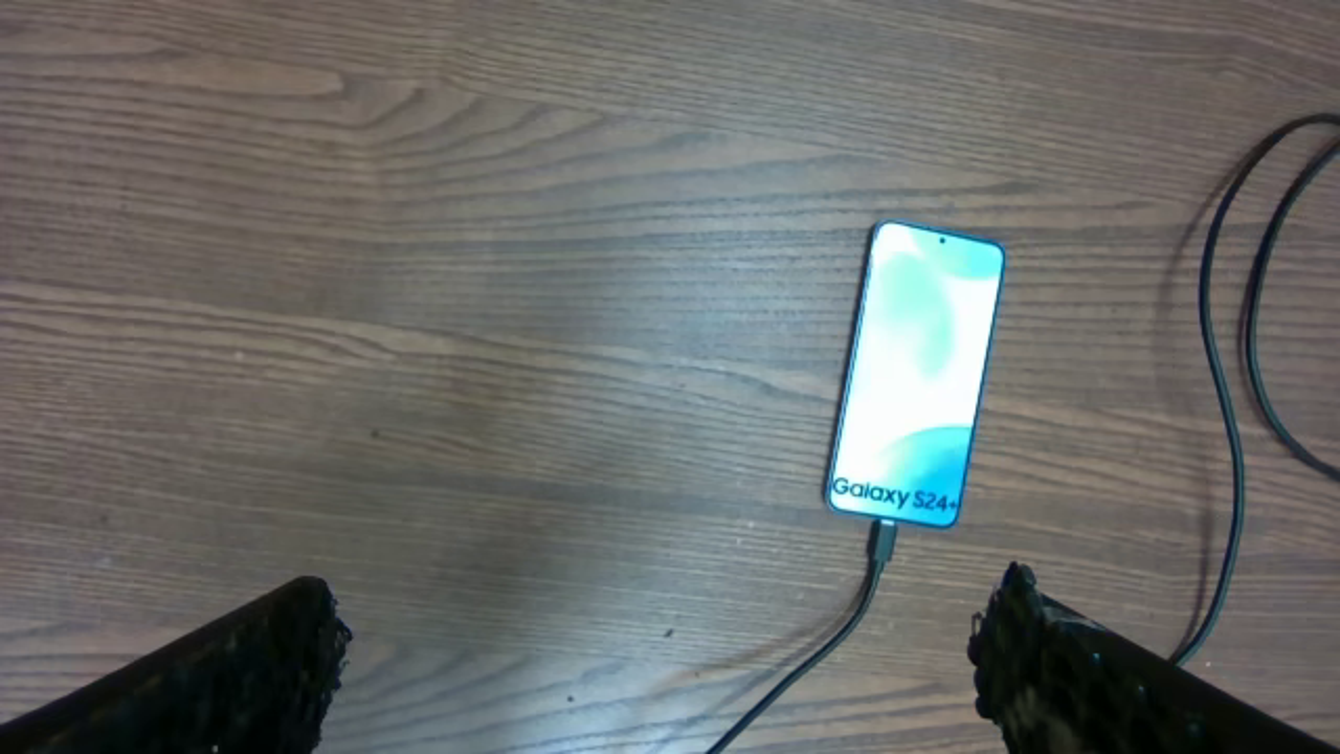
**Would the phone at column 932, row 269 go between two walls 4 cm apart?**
no

